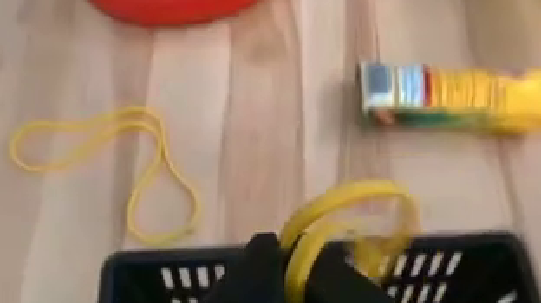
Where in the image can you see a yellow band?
[158, 149]

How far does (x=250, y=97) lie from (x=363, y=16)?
0.089 m

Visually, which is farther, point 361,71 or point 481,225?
point 361,71

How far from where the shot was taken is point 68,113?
0.308 m

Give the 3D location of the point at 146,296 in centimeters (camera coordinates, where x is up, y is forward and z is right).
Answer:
(-5.6, 21.2, -4.8)

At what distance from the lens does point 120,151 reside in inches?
11.61

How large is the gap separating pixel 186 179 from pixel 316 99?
0.084 metres

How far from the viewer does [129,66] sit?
0.326m

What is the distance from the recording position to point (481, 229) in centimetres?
27.0

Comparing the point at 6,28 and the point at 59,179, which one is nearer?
the point at 59,179

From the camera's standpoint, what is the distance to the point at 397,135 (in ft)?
0.977

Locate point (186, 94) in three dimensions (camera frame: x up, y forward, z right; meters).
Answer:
(0.032, 0.314, -0.047)

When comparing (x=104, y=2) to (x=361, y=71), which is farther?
(x=104, y=2)

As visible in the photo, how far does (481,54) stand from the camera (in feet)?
1.068

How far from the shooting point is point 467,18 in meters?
0.340

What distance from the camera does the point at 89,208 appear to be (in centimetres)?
27.8

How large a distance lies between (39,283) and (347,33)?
0.708ft

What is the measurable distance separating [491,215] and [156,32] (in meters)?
0.212
